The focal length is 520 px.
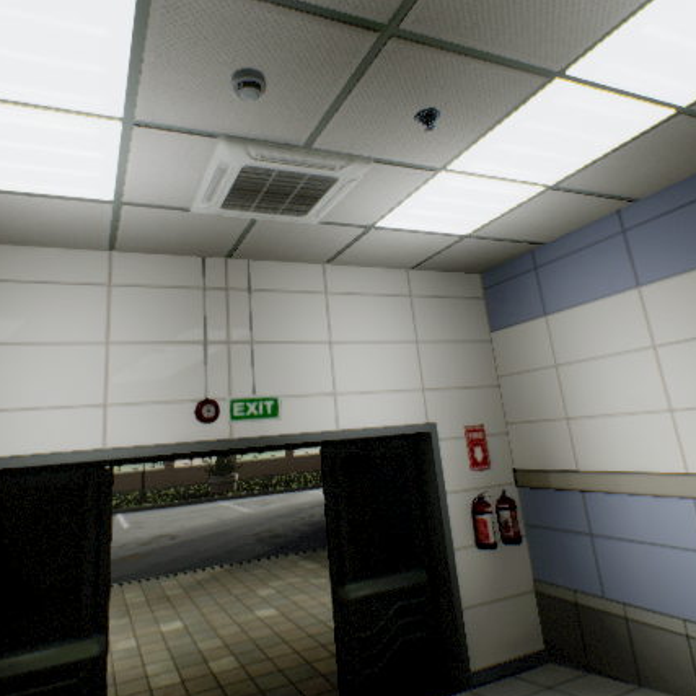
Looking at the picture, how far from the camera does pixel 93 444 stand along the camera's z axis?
4038 mm

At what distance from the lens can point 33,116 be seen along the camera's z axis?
2.43m

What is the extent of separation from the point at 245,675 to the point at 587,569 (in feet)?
11.3

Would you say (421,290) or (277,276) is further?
(421,290)

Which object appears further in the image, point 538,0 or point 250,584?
point 250,584

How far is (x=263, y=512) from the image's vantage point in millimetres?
18121

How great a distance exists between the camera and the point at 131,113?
2513mm

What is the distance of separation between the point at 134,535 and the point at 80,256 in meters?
13.3

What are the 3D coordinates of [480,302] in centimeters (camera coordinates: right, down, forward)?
(150, -56, 604)

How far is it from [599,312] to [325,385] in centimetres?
255

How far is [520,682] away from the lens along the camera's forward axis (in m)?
5.06

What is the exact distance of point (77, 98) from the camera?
2337 millimetres

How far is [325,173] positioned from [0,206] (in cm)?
221

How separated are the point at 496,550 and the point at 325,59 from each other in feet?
15.9

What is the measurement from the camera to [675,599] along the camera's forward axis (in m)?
4.36

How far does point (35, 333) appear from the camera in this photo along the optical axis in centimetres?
397

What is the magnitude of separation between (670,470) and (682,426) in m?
0.37

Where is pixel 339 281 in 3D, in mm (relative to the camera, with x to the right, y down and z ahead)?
(-93, -705, 5268)

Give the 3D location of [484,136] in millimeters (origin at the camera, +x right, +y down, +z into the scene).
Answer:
(834, -1309, 3105)

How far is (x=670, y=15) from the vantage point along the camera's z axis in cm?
224

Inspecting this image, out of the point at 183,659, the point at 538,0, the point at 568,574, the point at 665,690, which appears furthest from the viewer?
the point at 183,659

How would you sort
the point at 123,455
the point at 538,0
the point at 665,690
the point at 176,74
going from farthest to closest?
the point at 665,690 > the point at 123,455 > the point at 176,74 > the point at 538,0

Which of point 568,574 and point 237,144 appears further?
point 568,574
